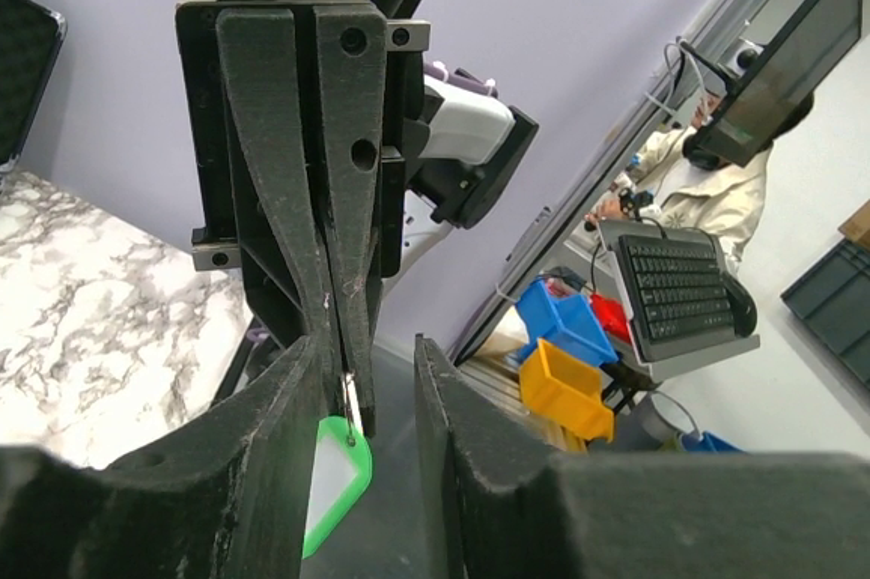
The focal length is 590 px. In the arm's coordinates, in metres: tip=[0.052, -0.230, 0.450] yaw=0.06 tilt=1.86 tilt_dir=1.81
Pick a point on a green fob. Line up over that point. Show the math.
Green fob: at (333, 474)
Where the gripper would land: (339, 391)
Gap right in the image: about 0.007 m
Gap up in the image: about -0.013 m
Image right, in the arm's axes = (cos(yaw), sin(yaw)) = (cos(0.06), sin(0.06)) = (0.998, 0.060)
Image up, in the arm's axes = (-sin(yaw), cos(yaw)) = (-0.060, 0.998)
Move = gap right * image right + gap up * image up = 0.007 * (0.998, 0.060) + (-0.013) * (-0.060, 0.998) = (0.008, -0.013) m
New position = tip + move = (0.052, -0.230) + (0.008, -0.013) = (0.060, -0.243) m
Distance to move = sqrt(0.008^2 + (-0.013)^2) = 0.015 m
Lined up before the move (within 0.02 m)? 0.015 < 0.02, so yes
